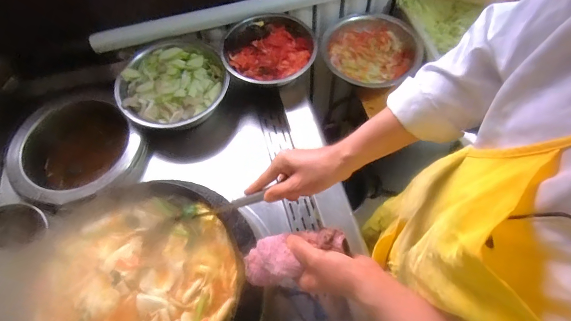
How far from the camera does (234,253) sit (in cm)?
57.3

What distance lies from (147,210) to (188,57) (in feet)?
1.384

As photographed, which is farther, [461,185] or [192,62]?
[192,62]

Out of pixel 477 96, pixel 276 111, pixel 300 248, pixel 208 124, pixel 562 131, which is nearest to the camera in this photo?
pixel 562 131

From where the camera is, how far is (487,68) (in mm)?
377

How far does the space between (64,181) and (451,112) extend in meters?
0.883

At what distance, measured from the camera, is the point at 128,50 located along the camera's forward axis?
888 mm

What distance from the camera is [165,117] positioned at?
0.799 meters

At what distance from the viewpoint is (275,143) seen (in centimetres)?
84.6

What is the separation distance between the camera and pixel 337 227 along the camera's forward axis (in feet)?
2.268

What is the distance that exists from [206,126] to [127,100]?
21.5 cm

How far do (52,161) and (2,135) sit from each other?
0.453ft

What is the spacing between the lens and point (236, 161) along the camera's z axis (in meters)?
0.852

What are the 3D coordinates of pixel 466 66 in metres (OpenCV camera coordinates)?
(0.206, -0.108, 0.388)

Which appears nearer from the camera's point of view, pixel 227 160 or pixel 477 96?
pixel 477 96

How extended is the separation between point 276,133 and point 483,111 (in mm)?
524

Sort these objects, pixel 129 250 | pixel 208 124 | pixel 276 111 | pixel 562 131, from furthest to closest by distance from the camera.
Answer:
pixel 208 124 > pixel 276 111 > pixel 129 250 > pixel 562 131

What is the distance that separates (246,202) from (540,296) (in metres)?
0.378

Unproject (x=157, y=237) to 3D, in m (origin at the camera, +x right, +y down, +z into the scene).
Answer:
(-0.222, 0.134, 0.597)

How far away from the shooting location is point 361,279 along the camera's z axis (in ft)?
1.402

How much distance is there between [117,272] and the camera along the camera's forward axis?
1.902 feet

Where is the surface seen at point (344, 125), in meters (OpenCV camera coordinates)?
(0.250, -0.151, 1.453)

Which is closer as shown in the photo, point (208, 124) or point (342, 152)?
point (342, 152)
